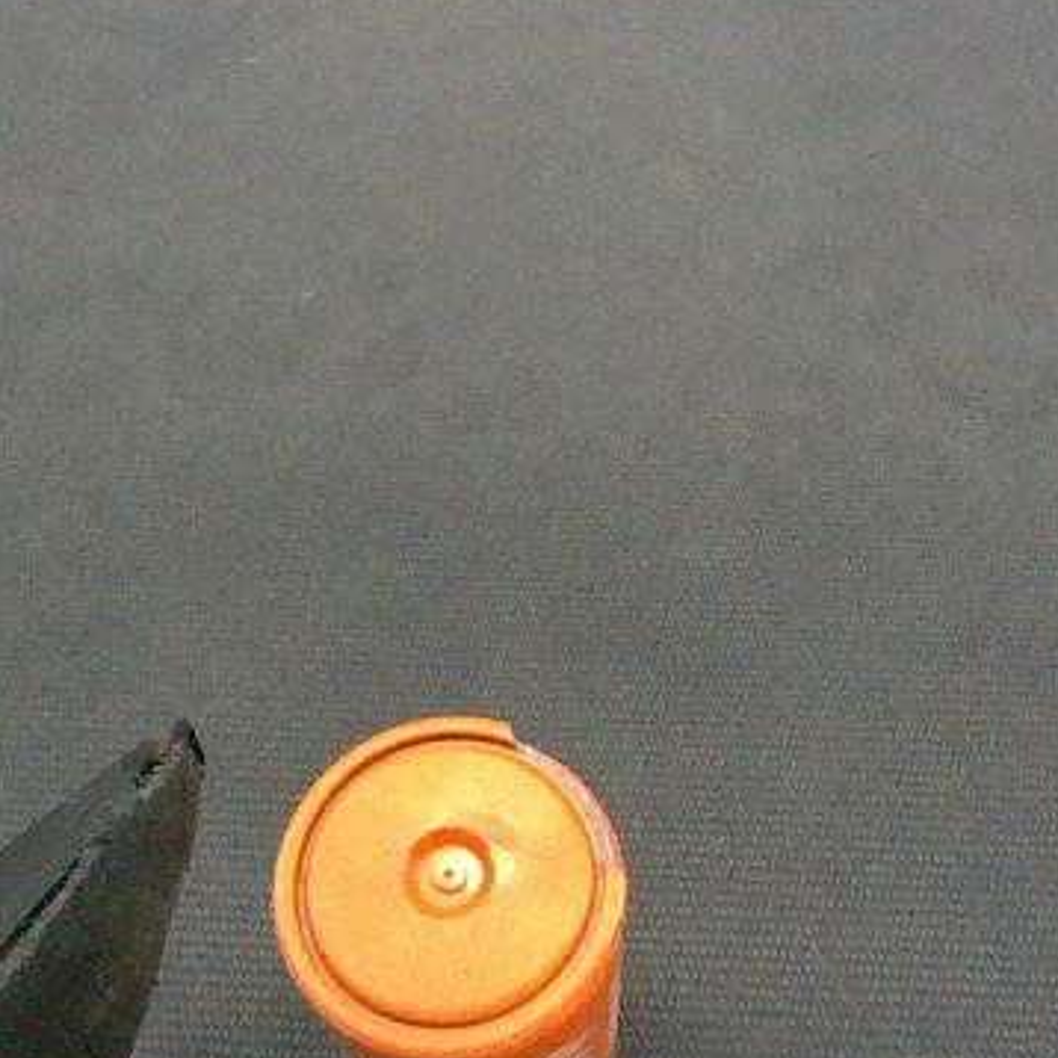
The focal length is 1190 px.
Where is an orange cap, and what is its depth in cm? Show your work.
Pixel: (450, 867)
Endpoints: (333, 1030), (617, 839)
Size in pixels = sqrt((617 - 333)^2 + (1030 - 839)^2) = 342 px
Real size ≈ 4.2 cm
Depth = focal length * real size / size in pixels = 1190 * 4.2 / 342 = 14.6 cm
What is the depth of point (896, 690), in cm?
26.4
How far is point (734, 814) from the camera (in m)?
0.244
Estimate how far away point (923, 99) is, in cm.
43.6
